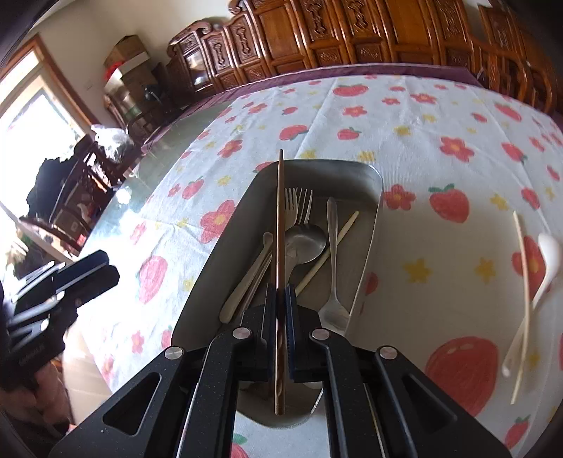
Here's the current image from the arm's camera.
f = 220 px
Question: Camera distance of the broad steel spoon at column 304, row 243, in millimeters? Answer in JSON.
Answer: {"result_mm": 208}

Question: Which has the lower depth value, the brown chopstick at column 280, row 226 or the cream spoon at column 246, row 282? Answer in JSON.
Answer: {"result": "brown chopstick"}

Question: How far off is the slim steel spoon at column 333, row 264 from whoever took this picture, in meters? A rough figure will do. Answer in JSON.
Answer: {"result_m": 0.19}

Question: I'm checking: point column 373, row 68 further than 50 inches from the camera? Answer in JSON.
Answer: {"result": false}

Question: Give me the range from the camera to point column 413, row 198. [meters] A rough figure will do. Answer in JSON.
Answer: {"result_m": 0.19}

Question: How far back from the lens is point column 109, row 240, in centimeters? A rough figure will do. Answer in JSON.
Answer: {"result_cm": 42}

